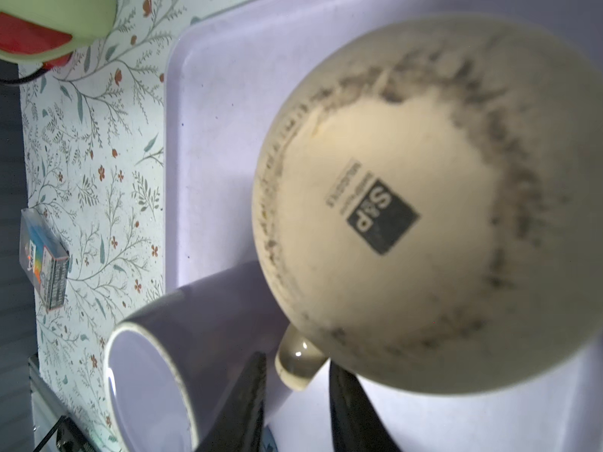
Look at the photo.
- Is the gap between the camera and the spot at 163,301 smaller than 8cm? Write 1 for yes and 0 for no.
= 0
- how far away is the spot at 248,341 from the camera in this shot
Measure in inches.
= 4.7
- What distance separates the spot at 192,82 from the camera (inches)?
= 7.9
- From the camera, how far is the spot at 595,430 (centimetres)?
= 9.9
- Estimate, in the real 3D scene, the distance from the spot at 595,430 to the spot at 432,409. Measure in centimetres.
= 5.8
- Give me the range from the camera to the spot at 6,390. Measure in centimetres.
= 51.8
